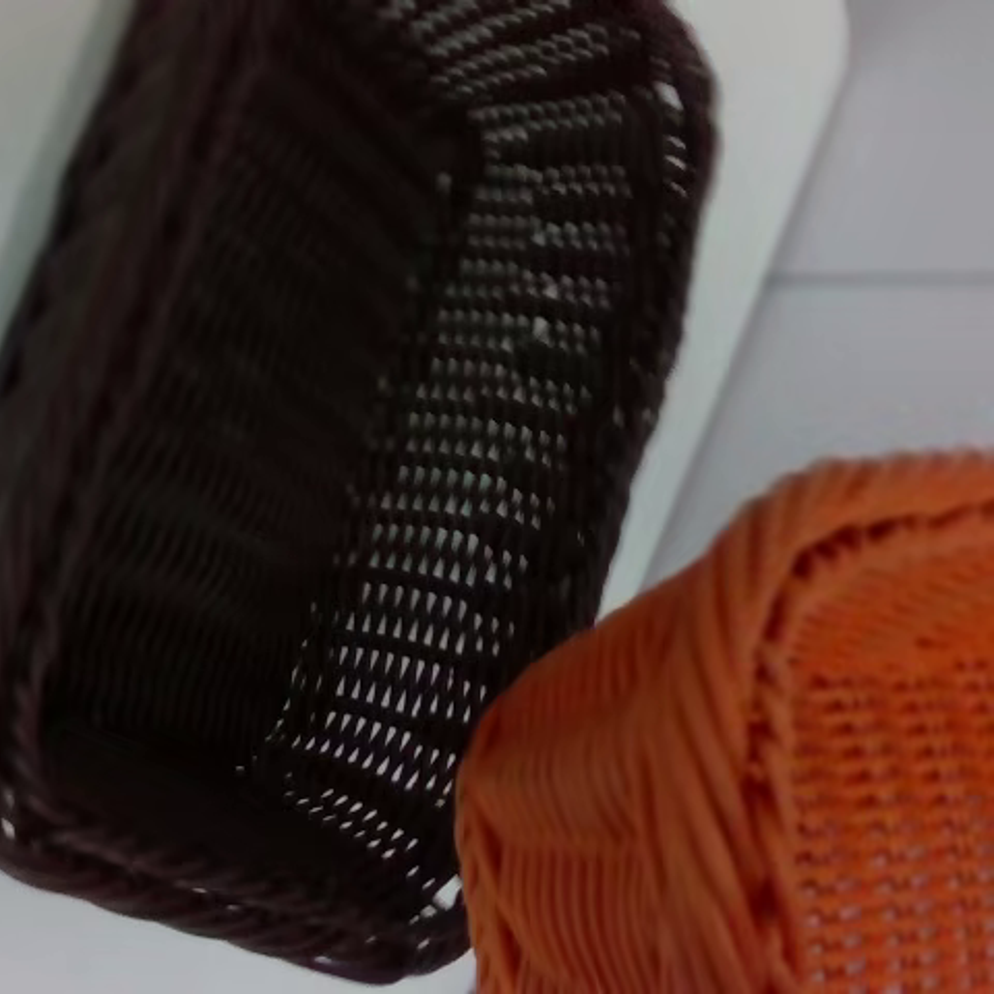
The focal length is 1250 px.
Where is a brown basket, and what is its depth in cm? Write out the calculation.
Pixel: (293, 481)
Edge pixels: (10, 338), (618, 528)
Span in the image = √((618 - 10)² + (528 - 338)²) = 637 px
Real span ≈ 19.1 cm
Distance = focal length · real span / span in the image = 1250 · 19.1 / 637 = 37.5 cm
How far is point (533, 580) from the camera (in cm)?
39.5
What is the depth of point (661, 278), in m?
0.40
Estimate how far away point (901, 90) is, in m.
0.69
